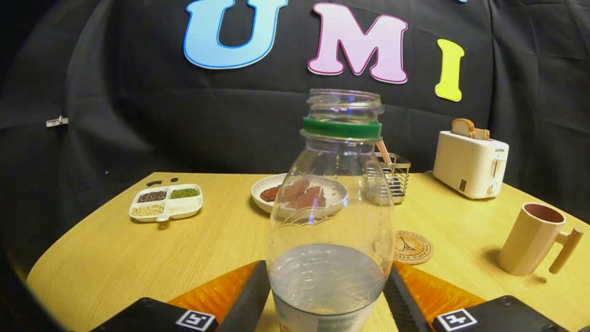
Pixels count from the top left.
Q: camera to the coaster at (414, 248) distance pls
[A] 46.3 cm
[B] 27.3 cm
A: B
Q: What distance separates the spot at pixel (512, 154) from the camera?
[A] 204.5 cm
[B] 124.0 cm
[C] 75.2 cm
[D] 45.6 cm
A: C
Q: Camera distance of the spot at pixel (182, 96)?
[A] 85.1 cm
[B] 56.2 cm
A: B
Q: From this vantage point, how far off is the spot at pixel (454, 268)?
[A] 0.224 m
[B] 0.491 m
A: A
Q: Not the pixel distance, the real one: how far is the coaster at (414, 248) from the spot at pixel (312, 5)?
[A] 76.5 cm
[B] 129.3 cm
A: A
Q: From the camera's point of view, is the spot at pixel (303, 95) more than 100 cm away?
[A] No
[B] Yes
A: A
